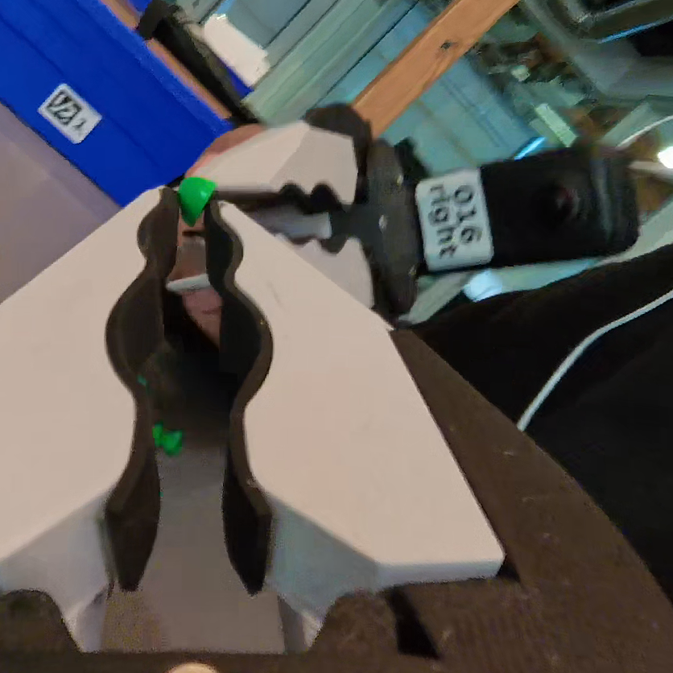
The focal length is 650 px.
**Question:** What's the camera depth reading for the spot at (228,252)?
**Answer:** approx. 12 centimetres

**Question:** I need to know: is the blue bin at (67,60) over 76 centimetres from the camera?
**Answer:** no

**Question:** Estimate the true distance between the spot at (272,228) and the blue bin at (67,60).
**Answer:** approx. 34 centimetres

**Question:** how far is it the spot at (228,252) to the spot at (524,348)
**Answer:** approx. 32 centimetres

